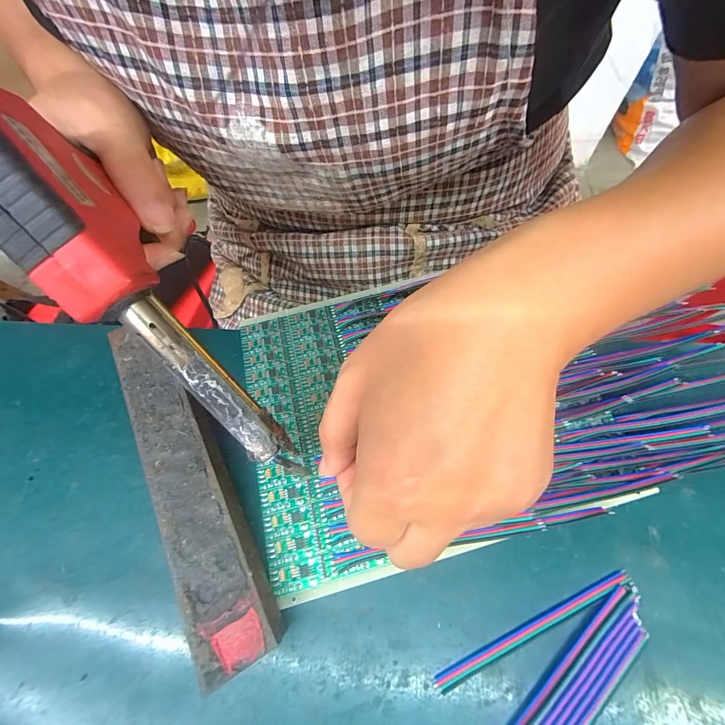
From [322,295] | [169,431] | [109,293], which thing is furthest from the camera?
[322,295]

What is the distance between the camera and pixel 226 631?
0.442 ft

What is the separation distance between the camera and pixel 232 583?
5.62 inches

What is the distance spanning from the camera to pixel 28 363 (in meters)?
0.217

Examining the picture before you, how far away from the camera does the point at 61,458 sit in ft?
0.622

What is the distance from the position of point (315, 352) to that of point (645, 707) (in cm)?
21.8

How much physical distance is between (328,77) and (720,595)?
0.278 m

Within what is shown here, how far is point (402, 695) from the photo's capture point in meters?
0.139

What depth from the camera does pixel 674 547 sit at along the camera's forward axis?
15.7 centimetres

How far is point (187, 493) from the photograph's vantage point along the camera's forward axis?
16.1 cm

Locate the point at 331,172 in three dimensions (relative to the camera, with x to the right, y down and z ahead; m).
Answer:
(-0.016, -0.097, 0.170)

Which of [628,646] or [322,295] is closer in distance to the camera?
[628,646]

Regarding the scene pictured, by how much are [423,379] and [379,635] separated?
122mm

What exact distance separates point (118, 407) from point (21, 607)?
100mm

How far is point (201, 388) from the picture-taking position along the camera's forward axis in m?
0.138

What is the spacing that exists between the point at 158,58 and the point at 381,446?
7.24 inches

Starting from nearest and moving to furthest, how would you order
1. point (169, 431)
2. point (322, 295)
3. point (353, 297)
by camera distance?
point (169, 431), point (353, 297), point (322, 295)

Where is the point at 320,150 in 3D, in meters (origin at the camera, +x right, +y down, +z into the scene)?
(-0.020, -0.100, 0.158)

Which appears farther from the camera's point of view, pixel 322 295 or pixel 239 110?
pixel 322 295

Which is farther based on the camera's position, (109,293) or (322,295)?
(322,295)

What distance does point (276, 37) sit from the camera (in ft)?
0.414

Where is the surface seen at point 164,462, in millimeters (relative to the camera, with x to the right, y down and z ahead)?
(-99, 50, 168)

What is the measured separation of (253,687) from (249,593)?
0.134 feet
